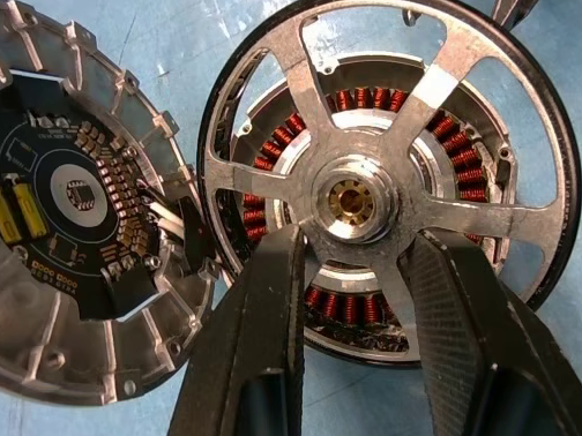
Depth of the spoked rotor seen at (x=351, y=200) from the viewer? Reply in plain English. Relative to the camera, the spoked rotor seen at (x=351, y=200) sits at a depth of 10.6 centimetres.
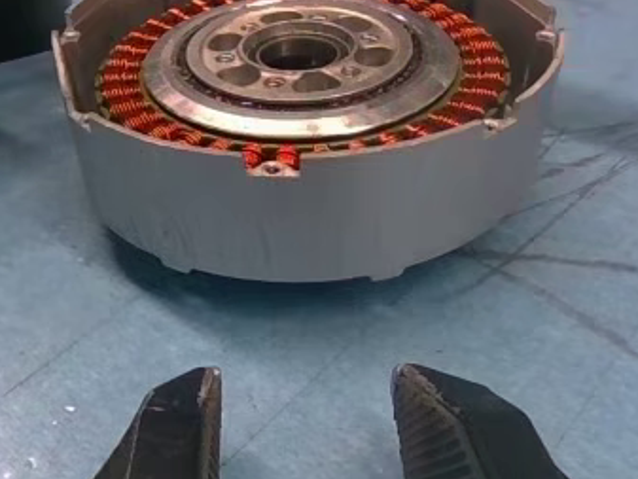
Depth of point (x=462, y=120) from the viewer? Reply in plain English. Relative to the camera, point (x=462, y=120) sits at a depth of 13.6 centimetres.
